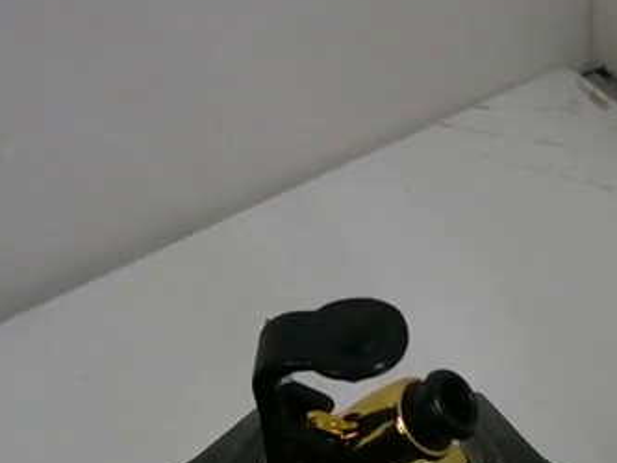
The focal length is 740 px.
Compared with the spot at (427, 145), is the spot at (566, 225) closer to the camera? Yes
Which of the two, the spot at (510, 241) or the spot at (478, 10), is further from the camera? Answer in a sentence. The spot at (478, 10) is deeper.
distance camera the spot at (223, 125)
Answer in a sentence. Its depth is about 22.2in.
